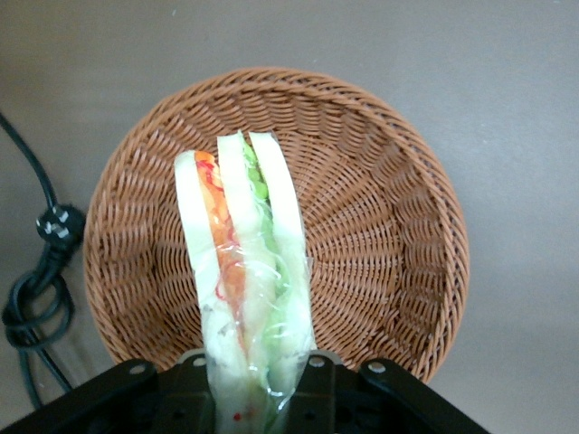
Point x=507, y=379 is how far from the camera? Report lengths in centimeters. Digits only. 30.8
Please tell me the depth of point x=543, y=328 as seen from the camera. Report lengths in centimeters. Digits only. 30.2
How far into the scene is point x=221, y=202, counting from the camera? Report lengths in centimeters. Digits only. 13.7
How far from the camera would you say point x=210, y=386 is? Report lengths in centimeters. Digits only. 10.7
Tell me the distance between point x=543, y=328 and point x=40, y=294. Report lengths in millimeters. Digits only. 460
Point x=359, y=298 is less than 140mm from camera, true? No
